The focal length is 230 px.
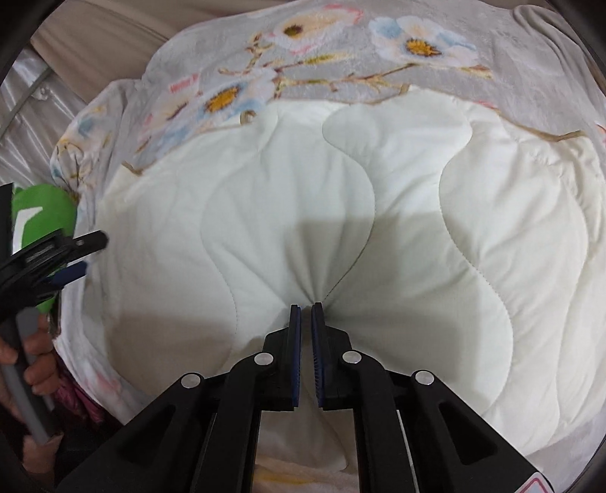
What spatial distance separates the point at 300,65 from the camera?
257 millimetres

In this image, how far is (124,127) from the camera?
0.408 metres

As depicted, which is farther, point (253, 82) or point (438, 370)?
point (253, 82)

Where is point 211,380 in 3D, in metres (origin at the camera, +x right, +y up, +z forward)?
(-0.033, -0.045, 0.070)

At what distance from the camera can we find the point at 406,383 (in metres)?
0.068

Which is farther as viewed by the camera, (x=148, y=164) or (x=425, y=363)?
(x=148, y=164)

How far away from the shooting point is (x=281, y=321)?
134 mm

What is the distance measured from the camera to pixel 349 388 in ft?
0.223

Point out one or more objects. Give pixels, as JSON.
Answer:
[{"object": "cream quilted garment", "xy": [379, 212]}, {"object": "grey floral blanket", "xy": [341, 46]}]

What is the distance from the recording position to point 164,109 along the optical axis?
1.144 feet

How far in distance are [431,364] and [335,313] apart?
0.209ft

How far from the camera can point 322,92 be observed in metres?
0.228

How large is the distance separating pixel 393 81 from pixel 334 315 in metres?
0.265

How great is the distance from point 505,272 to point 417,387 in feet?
0.318

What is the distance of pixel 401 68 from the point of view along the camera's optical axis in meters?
0.207

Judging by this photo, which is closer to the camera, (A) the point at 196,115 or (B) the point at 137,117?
(A) the point at 196,115

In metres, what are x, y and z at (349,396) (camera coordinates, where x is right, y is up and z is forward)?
(0.014, -0.046, 0.064)

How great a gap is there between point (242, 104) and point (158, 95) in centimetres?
32.0
